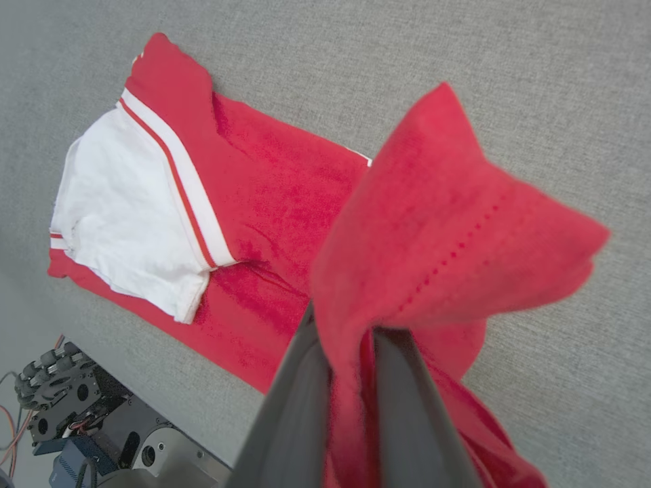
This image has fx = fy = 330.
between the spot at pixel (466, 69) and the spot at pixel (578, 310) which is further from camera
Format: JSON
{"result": "spot at pixel (466, 69)"}
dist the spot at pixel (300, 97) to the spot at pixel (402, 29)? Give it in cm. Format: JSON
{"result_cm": 7.4}
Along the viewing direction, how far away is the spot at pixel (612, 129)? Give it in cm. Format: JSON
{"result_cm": 15.2}
